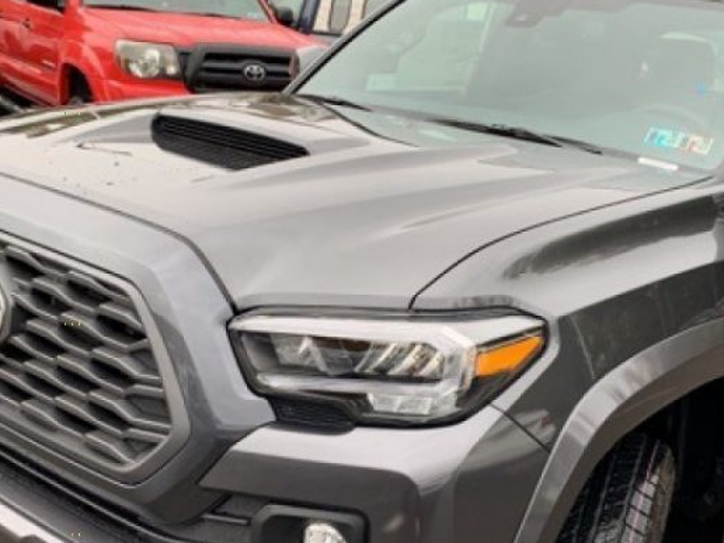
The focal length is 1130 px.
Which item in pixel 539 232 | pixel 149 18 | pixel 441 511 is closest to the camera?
pixel 441 511

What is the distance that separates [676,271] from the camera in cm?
238

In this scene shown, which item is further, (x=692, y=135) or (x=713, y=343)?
(x=692, y=135)

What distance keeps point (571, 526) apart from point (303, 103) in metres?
1.78

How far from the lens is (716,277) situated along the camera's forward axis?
98.3 inches

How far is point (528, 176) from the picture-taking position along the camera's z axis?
8.60 ft

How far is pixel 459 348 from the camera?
76.0 inches

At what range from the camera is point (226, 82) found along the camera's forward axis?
8173mm

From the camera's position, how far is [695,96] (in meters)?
3.08

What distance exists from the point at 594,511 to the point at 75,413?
1.04 metres

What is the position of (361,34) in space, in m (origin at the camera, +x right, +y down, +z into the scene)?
(0.00, -0.83, 4.02)

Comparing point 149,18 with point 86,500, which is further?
point 149,18

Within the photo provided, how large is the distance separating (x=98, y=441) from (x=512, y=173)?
1134mm

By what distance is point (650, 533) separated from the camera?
2.30 metres

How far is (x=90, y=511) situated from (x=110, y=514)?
0.07 m

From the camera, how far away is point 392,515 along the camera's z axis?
1.87 meters

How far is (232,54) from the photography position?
817 cm

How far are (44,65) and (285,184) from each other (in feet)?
23.0

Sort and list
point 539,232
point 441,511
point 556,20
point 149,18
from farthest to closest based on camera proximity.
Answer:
1. point 149,18
2. point 556,20
3. point 539,232
4. point 441,511

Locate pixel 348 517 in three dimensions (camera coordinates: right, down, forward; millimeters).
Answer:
(-23, 416, 1894)

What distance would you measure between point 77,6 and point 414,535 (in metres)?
7.54

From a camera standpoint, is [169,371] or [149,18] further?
[149,18]

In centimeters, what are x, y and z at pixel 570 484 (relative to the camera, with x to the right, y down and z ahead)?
(38, 39, 202)
